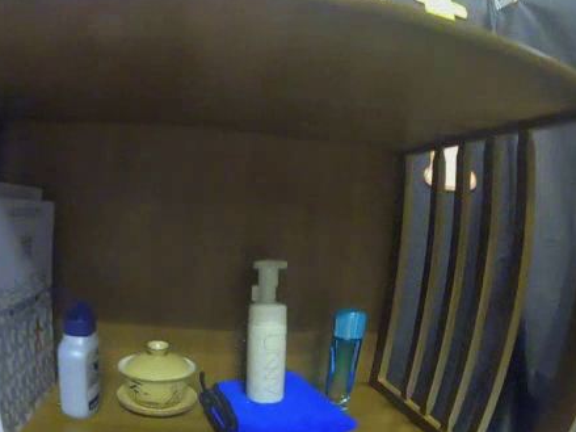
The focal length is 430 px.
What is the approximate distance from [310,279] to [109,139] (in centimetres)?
32.0

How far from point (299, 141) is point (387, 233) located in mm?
180

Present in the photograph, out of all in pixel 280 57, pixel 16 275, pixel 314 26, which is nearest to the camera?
pixel 314 26

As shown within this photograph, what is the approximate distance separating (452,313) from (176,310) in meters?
0.322

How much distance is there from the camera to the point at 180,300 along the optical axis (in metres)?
0.502

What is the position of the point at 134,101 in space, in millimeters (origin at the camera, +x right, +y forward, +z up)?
(-147, 398, 136)

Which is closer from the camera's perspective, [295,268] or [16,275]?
[16,275]

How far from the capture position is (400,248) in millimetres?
543

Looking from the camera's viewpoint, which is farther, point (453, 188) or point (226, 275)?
point (226, 275)

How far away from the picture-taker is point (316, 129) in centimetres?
49.0

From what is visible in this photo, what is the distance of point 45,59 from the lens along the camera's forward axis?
26.7cm

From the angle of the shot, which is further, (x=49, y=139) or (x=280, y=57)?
(x=49, y=139)

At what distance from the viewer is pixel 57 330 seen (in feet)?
1.447

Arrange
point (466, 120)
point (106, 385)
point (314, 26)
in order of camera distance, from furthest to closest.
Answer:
1. point (106, 385)
2. point (466, 120)
3. point (314, 26)

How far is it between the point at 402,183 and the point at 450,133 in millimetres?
132

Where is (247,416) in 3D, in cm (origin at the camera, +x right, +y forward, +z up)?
(-3.4, 37.5, -22.3)

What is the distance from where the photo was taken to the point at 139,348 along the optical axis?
1.587 ft

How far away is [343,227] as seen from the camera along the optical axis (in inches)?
21.88

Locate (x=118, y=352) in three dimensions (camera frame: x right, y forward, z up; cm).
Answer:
(-20.7, 47.6, -19.2)

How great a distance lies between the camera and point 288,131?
0.512m

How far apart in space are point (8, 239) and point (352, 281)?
414 millimetres

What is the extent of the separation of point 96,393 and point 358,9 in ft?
1.414

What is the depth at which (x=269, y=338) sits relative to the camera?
43.7 centimetres
